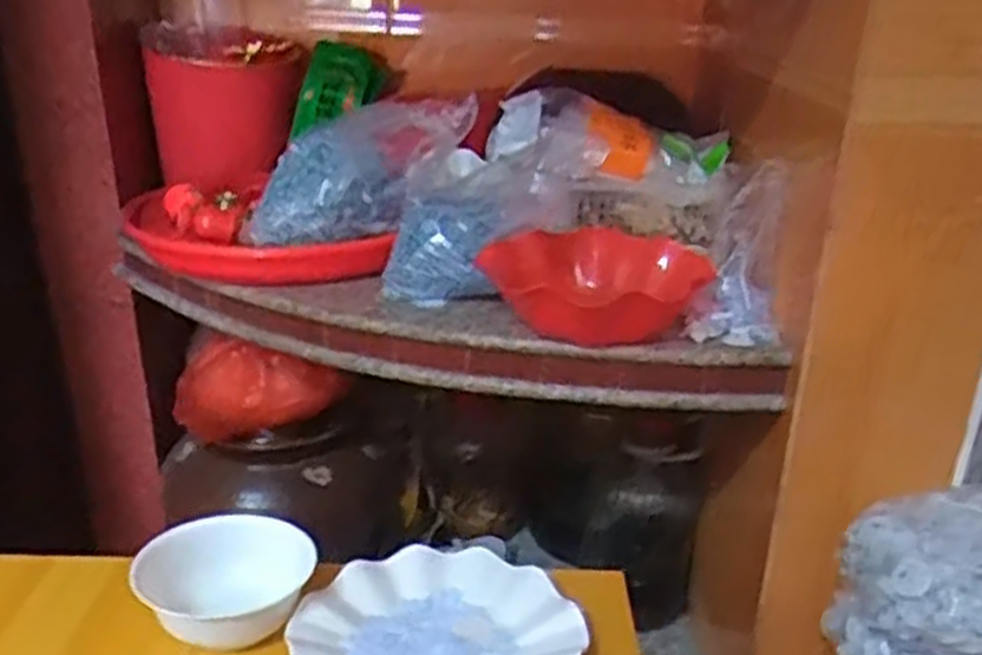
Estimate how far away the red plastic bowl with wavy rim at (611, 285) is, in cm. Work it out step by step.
Edges: (477, 267), (714, 267)
Real size ≈ 23.7 cm
Size in the image = 714 - 477 = 237 px
Focal length ≈ 950 px
Depth = focal length × real size / size in the image = 950 × 23.7 / 237 = 95.0 cm
